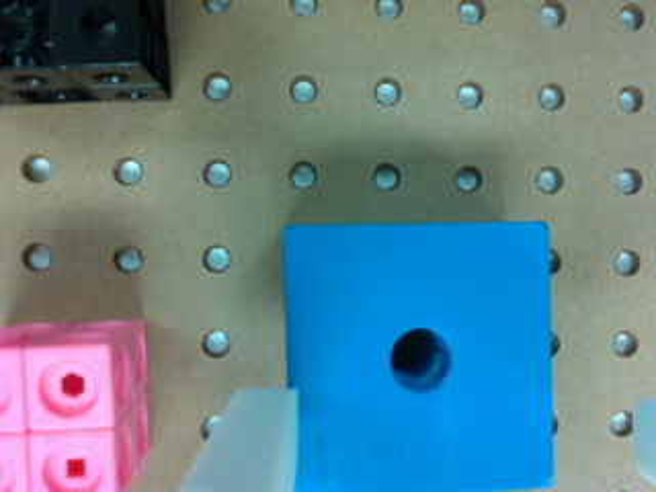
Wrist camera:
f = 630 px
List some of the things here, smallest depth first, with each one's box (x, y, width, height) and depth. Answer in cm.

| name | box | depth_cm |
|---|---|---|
| pink cube block | [0, 433, 31, 59] | 14.6 |
| pink cube block | [25, 320, 123, 110] | 14.7 |
| pink cube block | [29, 392, 121, 100] | 14.8 |
| pink cube block | [0, 322, 72, 111] | 15.4 |
| blue block | [285, 223, 269, 269] | 18.2 |

